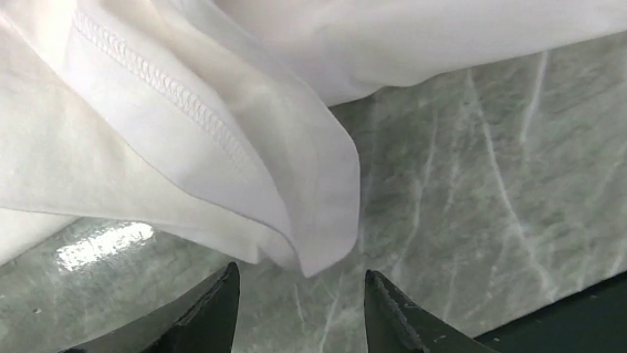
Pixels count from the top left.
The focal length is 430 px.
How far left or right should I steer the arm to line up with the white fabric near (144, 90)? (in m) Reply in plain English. Looks like 0.05 m left.
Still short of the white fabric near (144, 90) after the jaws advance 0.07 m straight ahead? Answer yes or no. no
